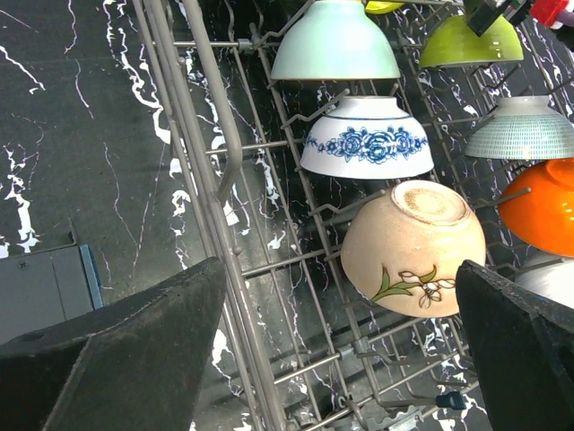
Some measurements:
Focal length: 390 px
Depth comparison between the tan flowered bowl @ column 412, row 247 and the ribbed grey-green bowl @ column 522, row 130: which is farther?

the ribbed grey-green bowl

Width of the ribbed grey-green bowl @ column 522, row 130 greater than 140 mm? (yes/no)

no

